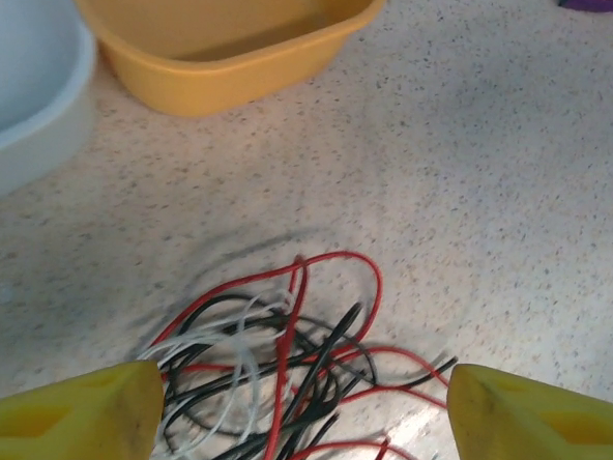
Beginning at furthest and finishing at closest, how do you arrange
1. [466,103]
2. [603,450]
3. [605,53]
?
1. [605,53]
2. [466,103]
3. [603,450]

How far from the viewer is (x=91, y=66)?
0.17 meters

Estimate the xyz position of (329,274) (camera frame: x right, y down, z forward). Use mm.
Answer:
(14, 26, 239)

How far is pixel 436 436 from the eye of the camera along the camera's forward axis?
0.23 m

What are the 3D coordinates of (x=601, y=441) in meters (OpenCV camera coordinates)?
(0.048, 0.034, 0.065)

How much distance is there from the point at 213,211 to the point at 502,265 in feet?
0.64

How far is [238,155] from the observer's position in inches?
9.51

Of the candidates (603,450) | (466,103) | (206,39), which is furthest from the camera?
(466,103)

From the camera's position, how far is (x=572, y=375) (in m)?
0.27

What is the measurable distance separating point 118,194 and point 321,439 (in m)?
0.17

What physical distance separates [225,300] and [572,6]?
0.38 metres

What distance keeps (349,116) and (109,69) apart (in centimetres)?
14.9

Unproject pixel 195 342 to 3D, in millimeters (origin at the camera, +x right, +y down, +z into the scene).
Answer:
(-54, 55, 194)

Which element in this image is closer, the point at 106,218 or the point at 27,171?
the point at 27,171

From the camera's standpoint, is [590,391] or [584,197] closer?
[590,391]

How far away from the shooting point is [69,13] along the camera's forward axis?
16.7cm

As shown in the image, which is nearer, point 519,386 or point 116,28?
point 519,386

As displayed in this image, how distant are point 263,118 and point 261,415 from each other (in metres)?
0.17

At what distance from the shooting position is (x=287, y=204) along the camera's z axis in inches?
9.54

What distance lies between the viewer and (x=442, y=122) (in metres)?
0.29

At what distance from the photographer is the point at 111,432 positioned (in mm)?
71

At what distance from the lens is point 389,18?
0.30m

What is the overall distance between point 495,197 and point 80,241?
0.868 ft
